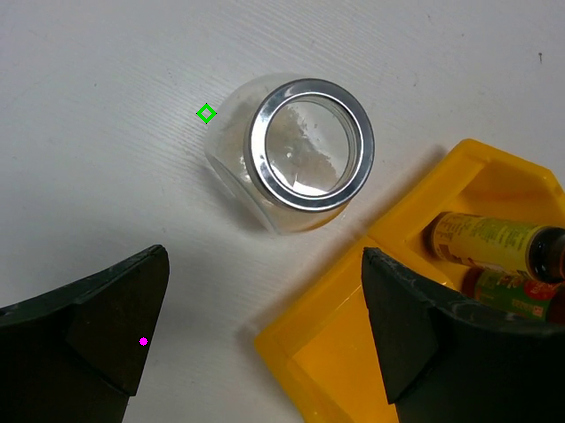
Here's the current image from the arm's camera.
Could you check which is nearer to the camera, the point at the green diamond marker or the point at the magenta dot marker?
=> the point at the magenta dot marker
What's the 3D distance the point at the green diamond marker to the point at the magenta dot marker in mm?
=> ~186 mm
